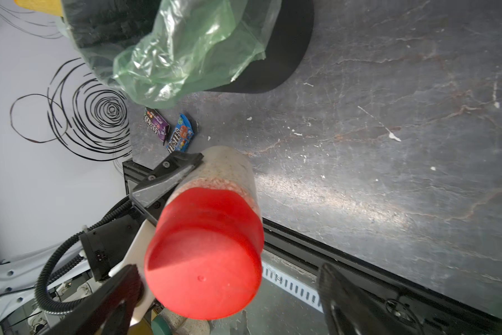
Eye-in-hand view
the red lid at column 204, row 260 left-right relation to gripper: Left
